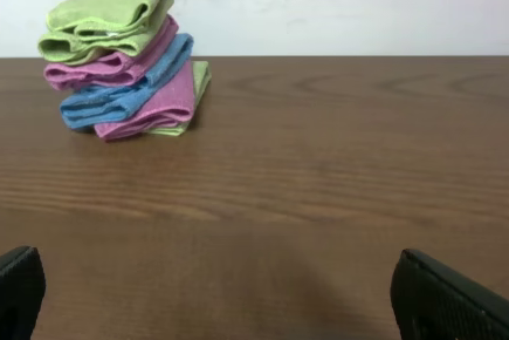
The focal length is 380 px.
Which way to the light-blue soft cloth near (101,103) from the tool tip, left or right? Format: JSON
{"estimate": "left"}
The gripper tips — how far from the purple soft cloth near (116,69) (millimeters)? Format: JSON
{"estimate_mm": 323}
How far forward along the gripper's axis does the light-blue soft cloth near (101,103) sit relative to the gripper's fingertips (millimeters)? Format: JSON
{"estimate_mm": 308}
